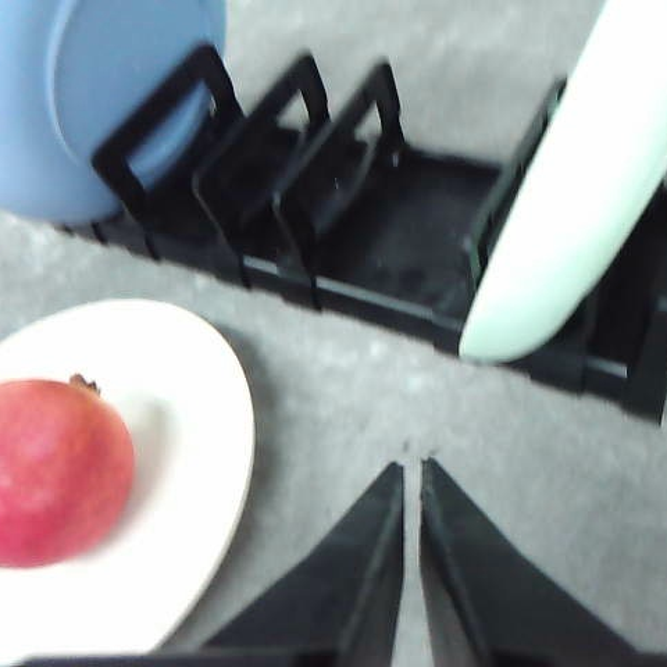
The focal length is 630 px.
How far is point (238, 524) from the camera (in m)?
0.279
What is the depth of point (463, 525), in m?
0.096
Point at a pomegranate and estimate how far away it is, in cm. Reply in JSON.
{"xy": [45, 450], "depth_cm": 24.8}
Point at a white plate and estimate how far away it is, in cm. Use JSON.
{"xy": [159, 361], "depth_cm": 33.3}
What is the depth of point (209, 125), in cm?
41.4
